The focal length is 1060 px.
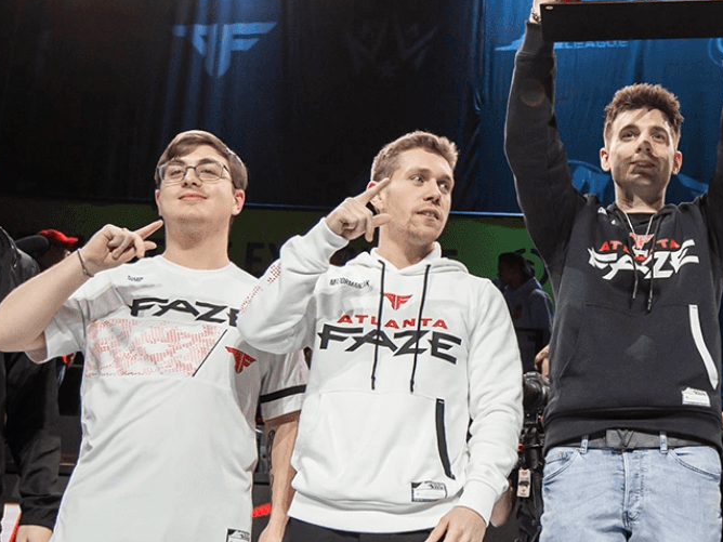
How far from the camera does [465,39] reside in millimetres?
9523

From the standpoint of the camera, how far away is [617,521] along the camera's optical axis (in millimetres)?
2264

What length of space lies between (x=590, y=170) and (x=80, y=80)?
14.7ft

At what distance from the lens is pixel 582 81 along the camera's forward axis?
9159 millimetres

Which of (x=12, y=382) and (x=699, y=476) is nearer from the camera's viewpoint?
(x=699, y=476)

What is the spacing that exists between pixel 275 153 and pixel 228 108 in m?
0.59

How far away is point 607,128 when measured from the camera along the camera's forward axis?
2.69 m

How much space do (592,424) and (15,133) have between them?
340 inches

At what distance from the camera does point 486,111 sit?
366 inches

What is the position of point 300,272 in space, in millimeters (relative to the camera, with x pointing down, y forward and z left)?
(7, 2521, 122)

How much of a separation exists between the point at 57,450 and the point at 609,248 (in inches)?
60.2

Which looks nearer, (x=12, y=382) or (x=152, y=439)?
(x=152, y=439)

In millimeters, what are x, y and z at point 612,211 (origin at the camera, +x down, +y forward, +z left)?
(-155, 2654, -629)

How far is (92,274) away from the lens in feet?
8.83

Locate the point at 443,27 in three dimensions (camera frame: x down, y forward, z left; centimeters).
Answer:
(-210, 961, -76)

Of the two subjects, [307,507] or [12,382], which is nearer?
[307,507]

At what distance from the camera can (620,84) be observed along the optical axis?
899cm

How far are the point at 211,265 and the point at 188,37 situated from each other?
7.70 metres

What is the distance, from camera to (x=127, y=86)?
10.3m

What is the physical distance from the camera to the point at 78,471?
2.65 m

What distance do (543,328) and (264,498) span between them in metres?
4.72
